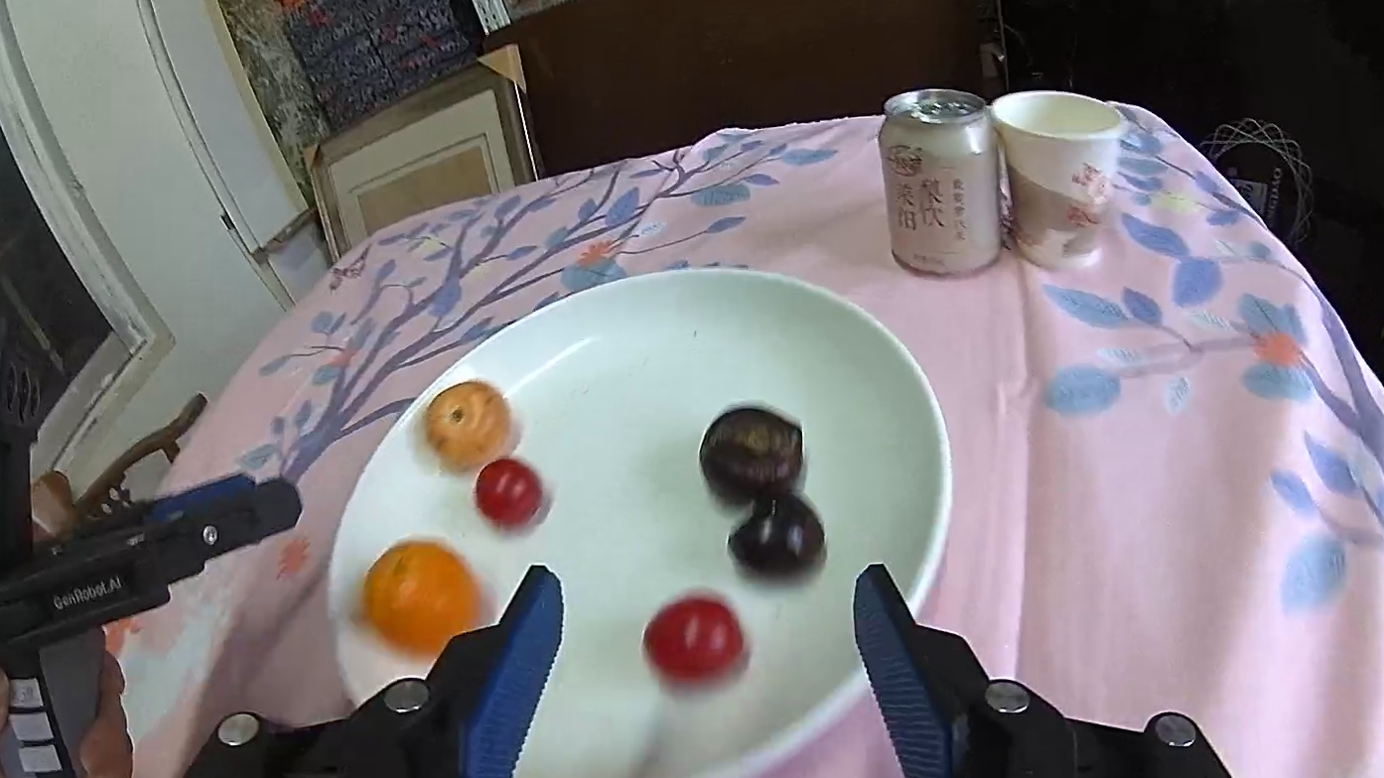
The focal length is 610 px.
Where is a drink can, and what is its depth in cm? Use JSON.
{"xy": [935, 142], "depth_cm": 25.9}
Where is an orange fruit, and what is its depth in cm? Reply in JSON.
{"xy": [422, 598], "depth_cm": 19.7}
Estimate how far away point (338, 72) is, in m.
1.125
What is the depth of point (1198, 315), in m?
0.228
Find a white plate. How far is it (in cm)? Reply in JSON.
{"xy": [616, 379], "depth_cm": 30.8}
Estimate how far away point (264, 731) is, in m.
0.060
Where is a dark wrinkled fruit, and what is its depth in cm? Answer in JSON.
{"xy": [748, 447], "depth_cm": 22.6}
